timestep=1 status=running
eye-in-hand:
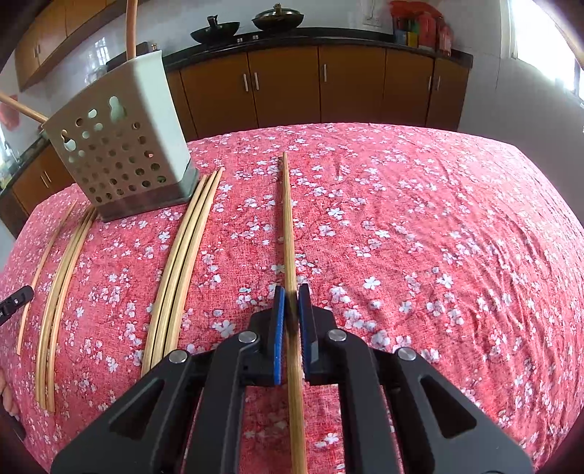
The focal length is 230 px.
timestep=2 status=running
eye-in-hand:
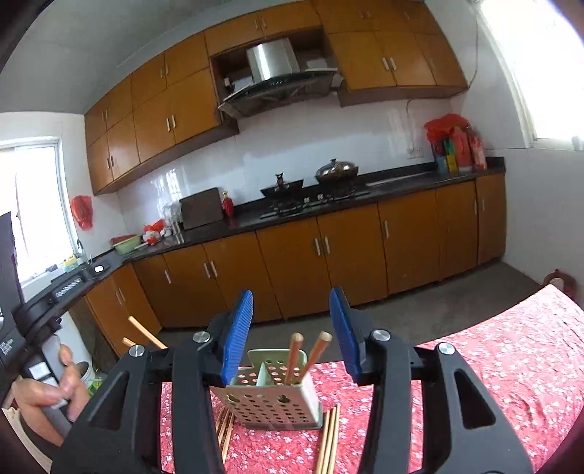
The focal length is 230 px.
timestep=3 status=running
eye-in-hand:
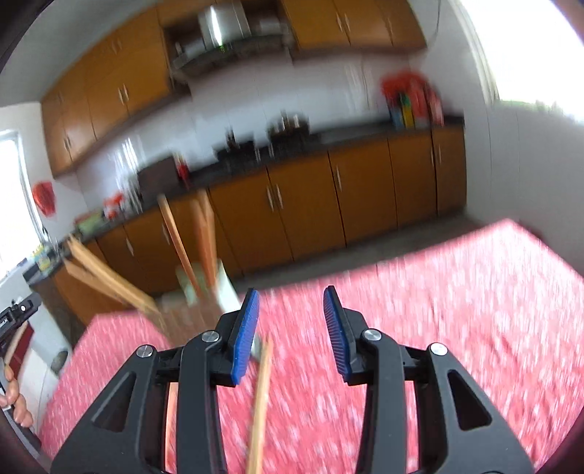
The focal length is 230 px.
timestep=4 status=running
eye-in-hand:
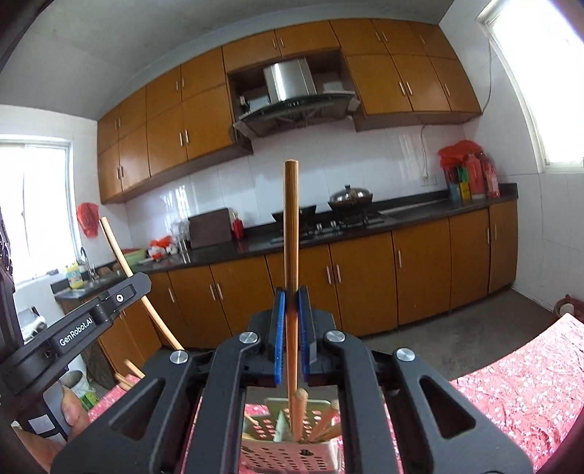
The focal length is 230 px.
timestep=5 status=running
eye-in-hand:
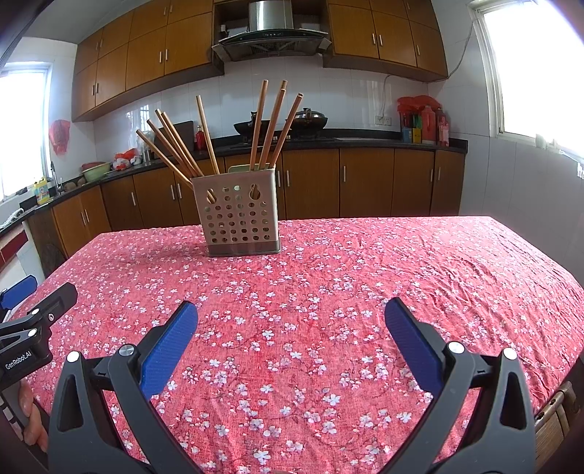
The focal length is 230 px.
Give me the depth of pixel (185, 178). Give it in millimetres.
326

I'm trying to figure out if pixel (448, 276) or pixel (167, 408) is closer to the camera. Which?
pixel (167, 408)

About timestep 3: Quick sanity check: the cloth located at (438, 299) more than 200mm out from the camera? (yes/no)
Yes.

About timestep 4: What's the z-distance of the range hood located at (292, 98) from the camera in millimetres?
1240

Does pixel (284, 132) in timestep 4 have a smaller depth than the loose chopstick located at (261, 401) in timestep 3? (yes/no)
No.

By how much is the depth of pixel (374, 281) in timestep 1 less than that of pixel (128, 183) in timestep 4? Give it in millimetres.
1462

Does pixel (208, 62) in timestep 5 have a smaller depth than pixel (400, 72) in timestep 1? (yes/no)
No.

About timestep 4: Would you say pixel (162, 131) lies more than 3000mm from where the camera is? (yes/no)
No.

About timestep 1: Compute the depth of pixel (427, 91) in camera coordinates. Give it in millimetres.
1065

